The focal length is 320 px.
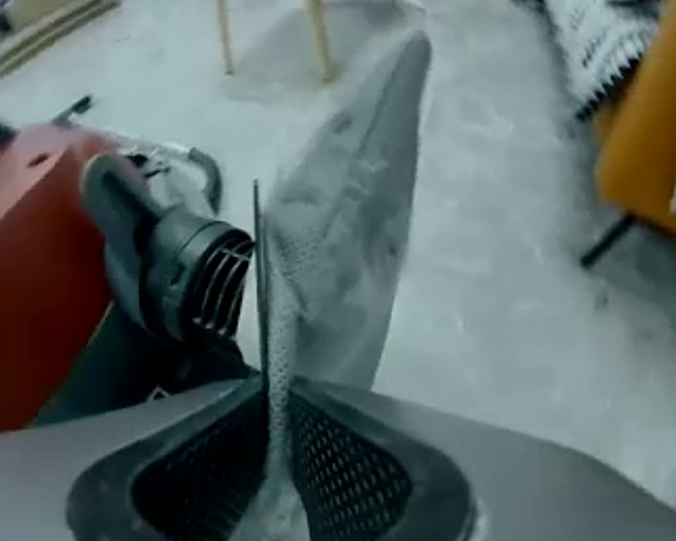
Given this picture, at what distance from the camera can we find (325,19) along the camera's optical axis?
1.249 metres

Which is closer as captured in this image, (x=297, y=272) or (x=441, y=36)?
(x=297, y=272)

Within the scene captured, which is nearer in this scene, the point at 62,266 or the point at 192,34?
the point at 62,266

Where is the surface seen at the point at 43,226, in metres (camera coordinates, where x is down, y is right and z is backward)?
(-0.014, -0.113, -0.090)

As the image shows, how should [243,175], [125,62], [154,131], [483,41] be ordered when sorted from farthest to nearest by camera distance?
1. [125,62]
2. [483,41]
3. [154,131]
4. [243,175]

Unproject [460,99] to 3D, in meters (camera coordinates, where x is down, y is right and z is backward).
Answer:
(-0.469, 0.362, -0.820)

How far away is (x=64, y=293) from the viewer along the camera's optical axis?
0.335ft

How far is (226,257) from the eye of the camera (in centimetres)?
11.9

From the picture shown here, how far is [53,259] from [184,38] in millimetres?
1926

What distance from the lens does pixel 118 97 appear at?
3.420 ft

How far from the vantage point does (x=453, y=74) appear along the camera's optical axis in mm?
898

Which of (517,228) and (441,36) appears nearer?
(517,228)

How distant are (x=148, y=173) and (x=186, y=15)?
7.836 feet

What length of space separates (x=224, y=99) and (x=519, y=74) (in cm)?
99.1

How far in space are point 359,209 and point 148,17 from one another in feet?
9.969

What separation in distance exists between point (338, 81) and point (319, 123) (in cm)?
24.6

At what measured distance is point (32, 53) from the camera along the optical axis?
6.585ft

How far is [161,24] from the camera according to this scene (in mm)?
1619

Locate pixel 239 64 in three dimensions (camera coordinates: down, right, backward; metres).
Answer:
(-0.821, -0.371, -1.061)

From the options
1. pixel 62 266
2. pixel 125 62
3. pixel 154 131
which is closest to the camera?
pixel 62 266

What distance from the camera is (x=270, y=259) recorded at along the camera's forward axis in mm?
106

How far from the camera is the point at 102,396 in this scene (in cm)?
12.7

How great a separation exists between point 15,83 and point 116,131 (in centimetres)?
244.8
